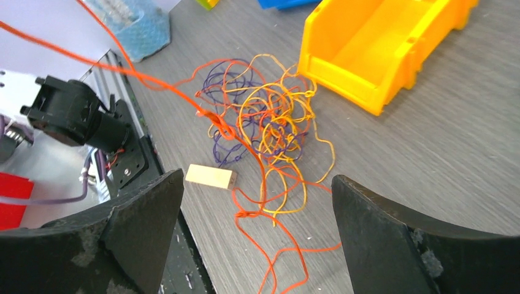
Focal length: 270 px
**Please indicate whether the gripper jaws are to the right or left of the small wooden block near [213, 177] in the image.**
right

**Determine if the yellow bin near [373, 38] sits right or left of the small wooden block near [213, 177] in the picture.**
right

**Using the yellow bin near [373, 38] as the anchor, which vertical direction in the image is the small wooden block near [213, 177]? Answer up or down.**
down

